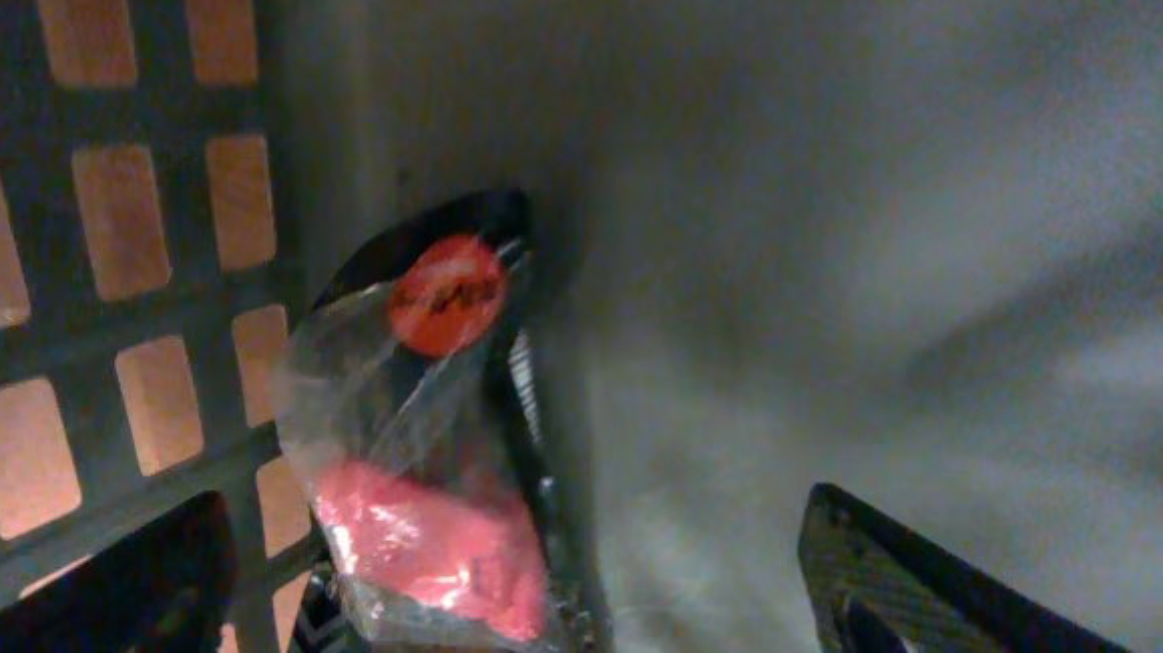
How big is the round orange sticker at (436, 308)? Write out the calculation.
Real span: about 2.1 cm
Opposite edges: (404, 341), (492, 253)
Span in pixels = sqrt((492 - 404)^2 + (341 - 253)^2) = 124 px
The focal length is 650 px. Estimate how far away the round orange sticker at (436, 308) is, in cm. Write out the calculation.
Depth = focal length * real span / span in pixels = 650 * 2.1 / 124 = 11.0 cm
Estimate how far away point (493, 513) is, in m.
0.129
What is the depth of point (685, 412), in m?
0.121
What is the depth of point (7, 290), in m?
0.101
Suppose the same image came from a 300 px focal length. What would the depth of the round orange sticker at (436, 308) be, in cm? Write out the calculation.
Depth = focal length * real span / span in pixels = 300 * 2.1 / 124 = 5.1 cm
